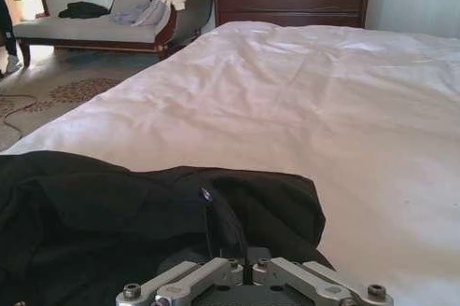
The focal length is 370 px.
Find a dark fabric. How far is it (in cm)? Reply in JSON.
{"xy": [79, 10], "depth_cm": 369.0}
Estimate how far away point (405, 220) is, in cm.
42.5
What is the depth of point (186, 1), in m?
2.737
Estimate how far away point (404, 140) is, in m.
0.578
